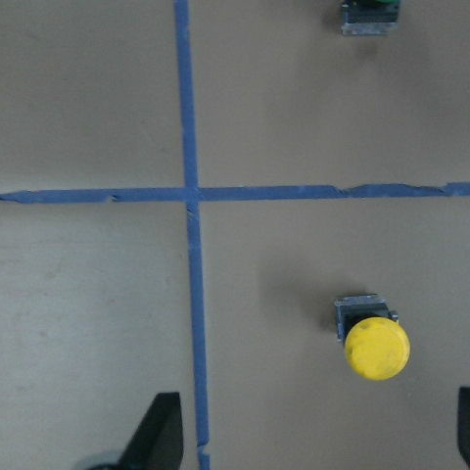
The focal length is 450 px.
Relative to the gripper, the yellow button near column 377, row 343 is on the right.
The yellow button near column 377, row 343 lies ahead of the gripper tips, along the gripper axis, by 97 millimetres.
